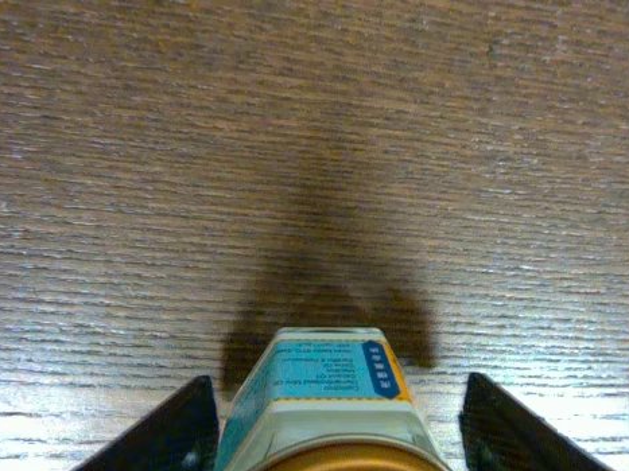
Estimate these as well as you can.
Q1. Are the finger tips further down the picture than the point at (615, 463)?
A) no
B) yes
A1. A

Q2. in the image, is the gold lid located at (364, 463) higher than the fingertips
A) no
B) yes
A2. A

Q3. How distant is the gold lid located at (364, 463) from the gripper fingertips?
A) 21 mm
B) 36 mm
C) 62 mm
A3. B

